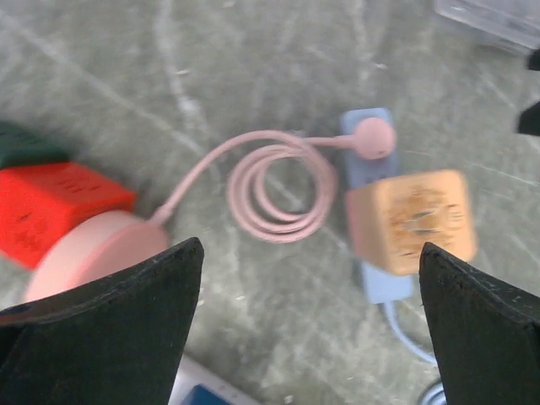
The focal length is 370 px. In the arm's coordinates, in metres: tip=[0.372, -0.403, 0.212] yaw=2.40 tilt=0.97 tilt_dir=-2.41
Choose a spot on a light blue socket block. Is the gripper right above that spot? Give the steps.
Light blue socket block: pixel (387, 287)
Going straight down, the gripper lands at: (291, 238)
Error right in the picture ≈ 0.086 m
Error up in the picture ≈ -0.042 m
Picture right, in the arm's axes = (cos(yaw), sin(yaw)) = (cos(2.40), sin(2.40)) = (-0.737, 0.675)
Picture up, in the arm's axes = (-sin(yaw), cos(yaw)) = (-0.675, -0.737)
Move = error right × picture right + error up × picture up = 0.086 × (-0.737, 0.675) + (-0.042) × (-0.675, -0.737) = (-0.035, 0.089) m
New position = tip + move = (0.372, -0.403) + (-0.035, 0.089) = (0.337, -0.314) m
Length of the move = √((-0.035)² + 0.089²) = 0.096 m
Lined up (within 0.02 m)? 0.096 ≥ 0.02, so no
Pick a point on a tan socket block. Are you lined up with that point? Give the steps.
Tan socket block: pixel (409, 210)
Going straight down, the gripper lands at: (291, 238)
Error right in the picture ≈ 0.060 m
Error up in the picture ≈ 0.019 m
Picture right, in the arm's axes = (cos(yaw), sin(yaw)) = (cos(2.40), sin(2.40)) = (-0.737, 0.675)
Picture up, in the arm's axes = (-sin(yaw), cos(yaw)) = (-0.675, -0.737)
Move = error right × picture right + error up × picture up = 0.060 × (-0.737, 0.675) + 0.019 × (-0.675, -0.737) = (-0.057, 0.026) m
New position = tip + move = (0.372, -0.403) + (-0.057, 0.026) = (0.315, -0.377) m
Length of the move = √((-0.057)² + 0.026²) = 0.063 m
Lined up (within 0.02 m)? 0.063 ≥ 0.02, so no
